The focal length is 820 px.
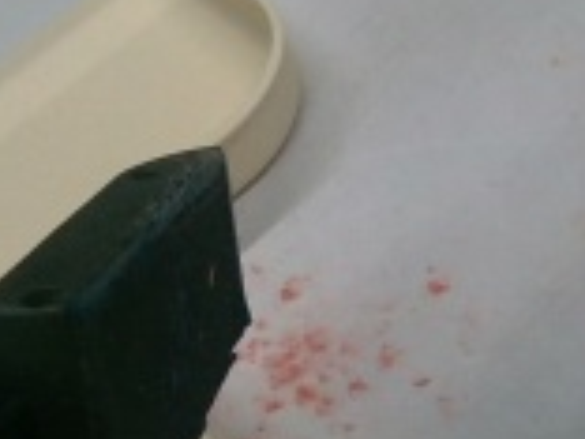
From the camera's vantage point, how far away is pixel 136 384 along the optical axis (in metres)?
0.087

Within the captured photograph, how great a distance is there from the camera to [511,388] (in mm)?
150

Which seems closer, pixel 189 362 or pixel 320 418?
pixel 189 362

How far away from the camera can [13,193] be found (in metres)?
0.230

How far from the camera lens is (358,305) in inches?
6.83

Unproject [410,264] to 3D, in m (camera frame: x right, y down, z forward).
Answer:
(0.025, 0.010, 0.174)

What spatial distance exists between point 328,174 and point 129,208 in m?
0.102

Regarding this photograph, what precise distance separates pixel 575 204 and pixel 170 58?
12.3cm

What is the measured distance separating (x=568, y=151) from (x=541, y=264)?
0.030 meters

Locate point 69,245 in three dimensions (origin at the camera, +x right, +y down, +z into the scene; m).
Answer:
(-0.022, 0.003, 0.092)

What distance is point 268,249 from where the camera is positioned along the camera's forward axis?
0.191 metres

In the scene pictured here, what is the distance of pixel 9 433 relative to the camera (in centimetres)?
8.1

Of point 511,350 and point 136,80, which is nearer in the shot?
point 511,350

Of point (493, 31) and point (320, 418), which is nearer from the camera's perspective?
point (320, 418)

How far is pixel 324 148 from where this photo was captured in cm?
20.2

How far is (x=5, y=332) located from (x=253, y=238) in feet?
0.376

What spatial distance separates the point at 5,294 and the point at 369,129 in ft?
0.420

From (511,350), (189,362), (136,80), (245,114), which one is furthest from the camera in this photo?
(136,80)

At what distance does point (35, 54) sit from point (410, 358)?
155 millimetres

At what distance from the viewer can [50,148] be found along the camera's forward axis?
0.769 ft

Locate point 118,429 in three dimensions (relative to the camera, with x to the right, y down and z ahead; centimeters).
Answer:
(-1.6, 2.0, 8.4)

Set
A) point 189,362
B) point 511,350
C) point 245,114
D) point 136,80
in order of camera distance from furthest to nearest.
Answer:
point 136,80
point 245,114
point 511,350
point 189,362

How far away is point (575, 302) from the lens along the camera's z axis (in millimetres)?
154
